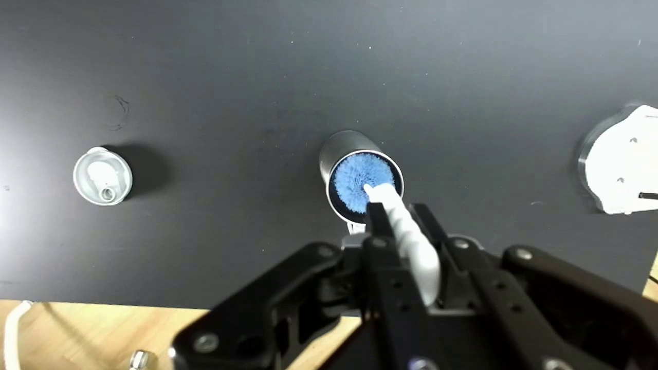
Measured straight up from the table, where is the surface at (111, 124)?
0.0 centimetres
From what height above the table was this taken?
62.1 centimetres
